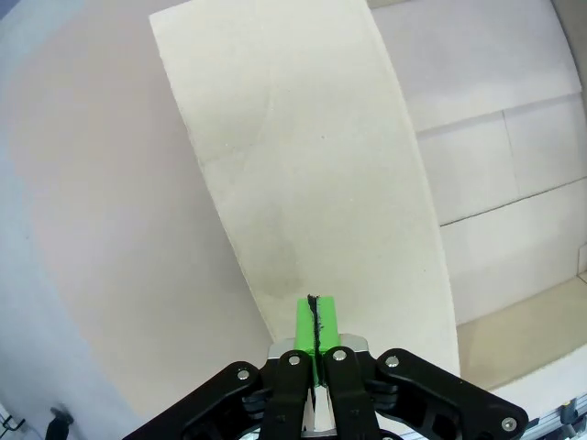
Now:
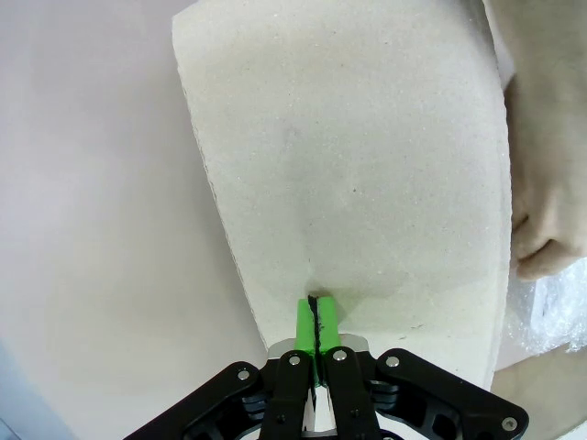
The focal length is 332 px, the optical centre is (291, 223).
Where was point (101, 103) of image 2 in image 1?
[160, 114]
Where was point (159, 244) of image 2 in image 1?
[203, 209]
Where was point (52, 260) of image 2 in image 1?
[120, 233]
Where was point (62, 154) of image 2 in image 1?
[132, 151]
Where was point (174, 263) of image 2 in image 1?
[214, 223]
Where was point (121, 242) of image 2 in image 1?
[176, 211]
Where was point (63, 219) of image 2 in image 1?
[131, 199]
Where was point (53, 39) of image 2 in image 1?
[120, 73]
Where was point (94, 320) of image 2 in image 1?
[151, 279]
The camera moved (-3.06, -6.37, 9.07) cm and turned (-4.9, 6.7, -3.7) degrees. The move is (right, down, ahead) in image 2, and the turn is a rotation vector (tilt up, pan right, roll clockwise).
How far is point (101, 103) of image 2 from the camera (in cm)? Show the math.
Same point in image 1: (160, 114)
Lens distortion: too large to triangulate
Estimated depth ≈ 18.9 cm
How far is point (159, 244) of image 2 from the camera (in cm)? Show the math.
Same point in image 1: (203, 209)
Lens distortion: too large to triangulate
Estimated depth ≈ 22.5 cm
